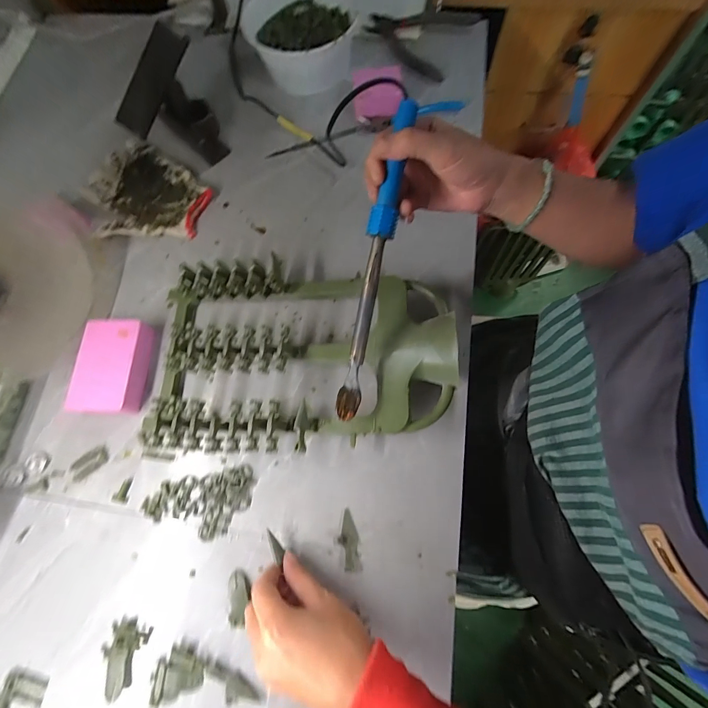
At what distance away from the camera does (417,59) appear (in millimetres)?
603

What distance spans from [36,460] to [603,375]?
1.902 ft

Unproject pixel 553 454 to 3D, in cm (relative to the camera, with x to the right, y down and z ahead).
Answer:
(20.1, 10.1, 36.1)

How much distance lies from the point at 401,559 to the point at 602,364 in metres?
0.259

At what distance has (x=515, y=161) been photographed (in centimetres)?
32.4

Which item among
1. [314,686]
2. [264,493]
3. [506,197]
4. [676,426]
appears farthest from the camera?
[264,493]

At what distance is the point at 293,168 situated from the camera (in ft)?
1.705

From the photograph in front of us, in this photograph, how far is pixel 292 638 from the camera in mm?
269

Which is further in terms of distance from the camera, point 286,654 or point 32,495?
point 32,495

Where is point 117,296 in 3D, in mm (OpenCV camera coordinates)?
(-317, -77, 478)

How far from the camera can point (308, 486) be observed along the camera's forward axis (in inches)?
15.17

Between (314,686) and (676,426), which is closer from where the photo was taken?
(676,426)

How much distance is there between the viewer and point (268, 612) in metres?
0.285

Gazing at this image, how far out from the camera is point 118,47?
2.222 ft

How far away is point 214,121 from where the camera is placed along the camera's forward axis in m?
0.543

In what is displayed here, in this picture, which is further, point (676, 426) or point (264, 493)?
point (264, 493)

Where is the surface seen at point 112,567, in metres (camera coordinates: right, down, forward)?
(-0.254, 0.224, 0.375)

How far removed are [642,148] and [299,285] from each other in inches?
49.23

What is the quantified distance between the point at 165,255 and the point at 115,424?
0.230 m

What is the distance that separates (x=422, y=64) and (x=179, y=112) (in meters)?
0.404

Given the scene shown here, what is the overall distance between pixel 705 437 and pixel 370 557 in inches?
11.39

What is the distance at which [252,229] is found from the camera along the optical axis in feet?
1.639

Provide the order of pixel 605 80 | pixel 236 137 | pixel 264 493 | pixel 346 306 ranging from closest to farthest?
pixel 264 493 → pixel 346 306 → pixel 236 137 → pixel 605 80
